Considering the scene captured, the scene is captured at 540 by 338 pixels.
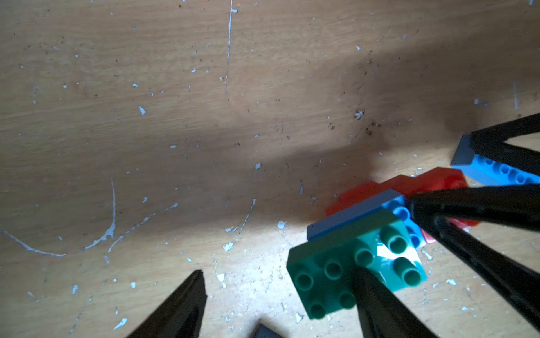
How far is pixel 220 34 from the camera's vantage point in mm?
159

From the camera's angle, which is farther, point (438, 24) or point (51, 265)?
point (438, 24)

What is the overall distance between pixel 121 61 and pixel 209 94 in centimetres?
7.4

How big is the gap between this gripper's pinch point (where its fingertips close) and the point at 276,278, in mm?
80

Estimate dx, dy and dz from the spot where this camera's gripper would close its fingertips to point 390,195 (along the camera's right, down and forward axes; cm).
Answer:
(6.8, -3.7, 1.6)

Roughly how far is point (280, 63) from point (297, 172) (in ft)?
0.29

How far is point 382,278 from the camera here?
0.09 meters

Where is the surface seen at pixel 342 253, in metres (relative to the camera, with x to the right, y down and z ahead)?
(0.032, 0.036, 0.088)

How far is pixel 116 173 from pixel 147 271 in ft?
0.26

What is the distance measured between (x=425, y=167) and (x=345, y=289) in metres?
0.15

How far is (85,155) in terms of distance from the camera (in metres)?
0.15

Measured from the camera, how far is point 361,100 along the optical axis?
0.555 feet

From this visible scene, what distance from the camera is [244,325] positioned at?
0.17 metres

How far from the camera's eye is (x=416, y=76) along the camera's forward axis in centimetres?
17.3

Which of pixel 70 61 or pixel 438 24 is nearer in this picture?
pixel 70 61

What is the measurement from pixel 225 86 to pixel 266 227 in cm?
11.8

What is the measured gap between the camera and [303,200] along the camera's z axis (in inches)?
6.55

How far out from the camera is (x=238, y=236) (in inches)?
6.41

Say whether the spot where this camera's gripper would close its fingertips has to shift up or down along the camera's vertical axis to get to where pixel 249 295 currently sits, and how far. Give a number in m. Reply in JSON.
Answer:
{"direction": "down", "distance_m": 0.051}

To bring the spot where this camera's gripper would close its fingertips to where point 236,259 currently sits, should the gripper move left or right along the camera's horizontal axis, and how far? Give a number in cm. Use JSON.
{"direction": "left", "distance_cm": 3.3}

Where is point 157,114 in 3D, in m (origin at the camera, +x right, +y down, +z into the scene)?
(-0.097, -0.043, 0.156)

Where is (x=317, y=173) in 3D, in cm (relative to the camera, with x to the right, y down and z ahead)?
(3.7, 0.2, 16.7)

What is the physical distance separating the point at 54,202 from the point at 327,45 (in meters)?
0.26

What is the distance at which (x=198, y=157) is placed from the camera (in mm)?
159
